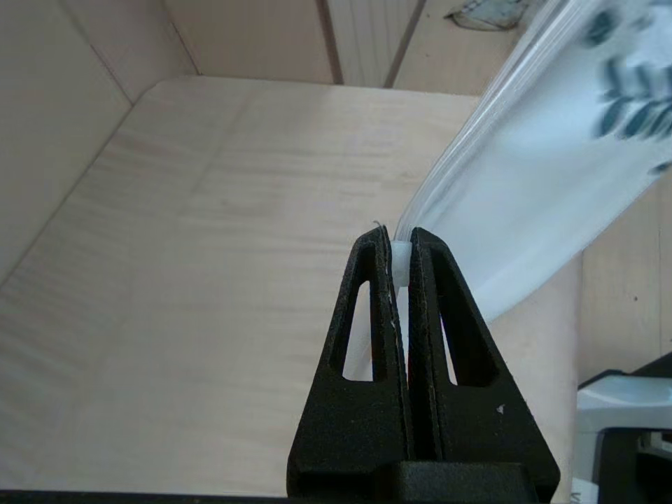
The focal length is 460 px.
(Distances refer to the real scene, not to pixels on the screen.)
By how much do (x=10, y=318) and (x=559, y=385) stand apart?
0.324m

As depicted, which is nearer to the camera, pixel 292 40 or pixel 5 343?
pixel 5 343

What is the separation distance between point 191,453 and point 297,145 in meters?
0.211

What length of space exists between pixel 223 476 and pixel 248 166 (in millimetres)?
203

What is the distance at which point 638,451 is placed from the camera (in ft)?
2.069

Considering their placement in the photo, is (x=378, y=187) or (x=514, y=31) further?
(x=514, y=31)

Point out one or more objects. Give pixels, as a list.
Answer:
- bag (567,146)

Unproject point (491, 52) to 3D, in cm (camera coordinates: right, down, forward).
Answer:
(53.5, -68.4, 153.1)

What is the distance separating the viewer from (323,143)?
0.329 metres

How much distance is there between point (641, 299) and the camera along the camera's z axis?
95.6 cm

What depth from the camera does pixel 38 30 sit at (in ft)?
0.968

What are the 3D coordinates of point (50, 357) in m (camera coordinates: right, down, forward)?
(-0.169, 0.062, 0.274)

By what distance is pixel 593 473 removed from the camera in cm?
61.7

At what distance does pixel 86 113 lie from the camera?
13.68 inches

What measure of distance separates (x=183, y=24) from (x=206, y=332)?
0.808 feet

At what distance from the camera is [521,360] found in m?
0.223

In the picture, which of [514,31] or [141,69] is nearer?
[141,69]

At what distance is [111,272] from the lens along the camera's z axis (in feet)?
0.987
